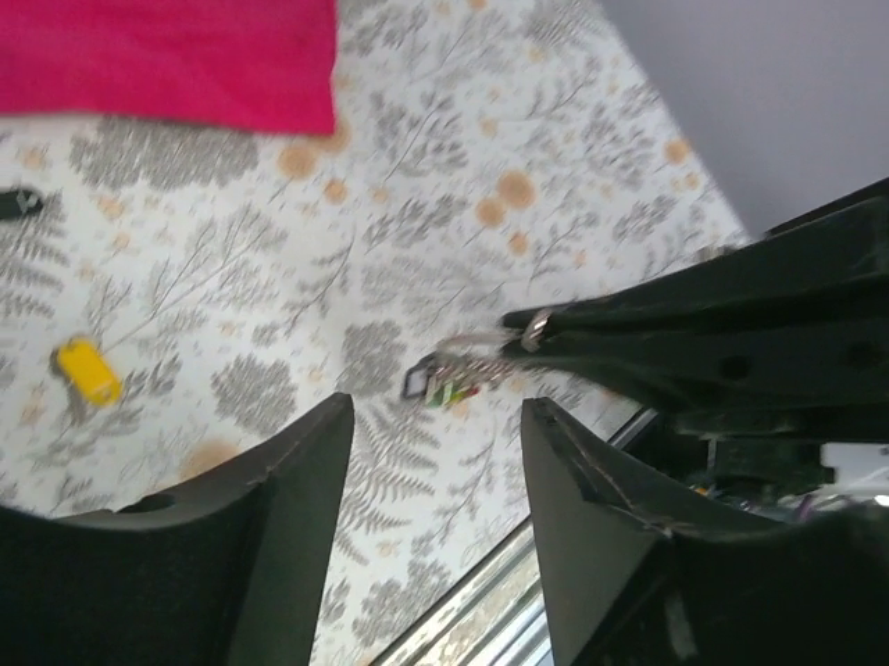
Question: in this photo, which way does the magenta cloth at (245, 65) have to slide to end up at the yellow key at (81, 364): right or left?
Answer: left

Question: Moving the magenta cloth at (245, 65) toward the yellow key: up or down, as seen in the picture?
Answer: down

